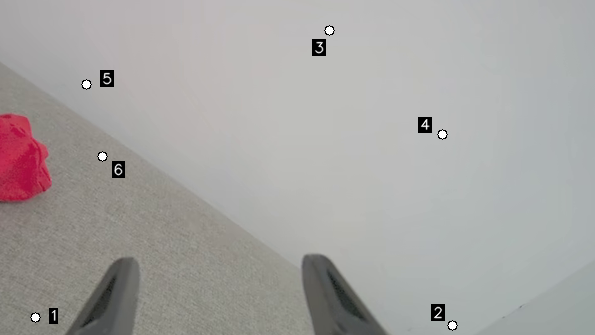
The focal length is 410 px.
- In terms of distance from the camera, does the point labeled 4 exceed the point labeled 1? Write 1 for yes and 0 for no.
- 1
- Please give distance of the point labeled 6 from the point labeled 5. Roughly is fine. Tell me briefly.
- Straight line: 227 mm.
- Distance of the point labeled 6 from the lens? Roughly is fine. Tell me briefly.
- About 347 mm.
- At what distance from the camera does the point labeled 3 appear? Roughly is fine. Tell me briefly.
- Roughly 538 mm.
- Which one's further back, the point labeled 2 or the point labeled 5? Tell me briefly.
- The point labeled 2 sits farther back.
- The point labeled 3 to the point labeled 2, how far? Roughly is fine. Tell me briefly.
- Around 614 mm.
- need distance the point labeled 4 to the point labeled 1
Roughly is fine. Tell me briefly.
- It comes to 567 mm.
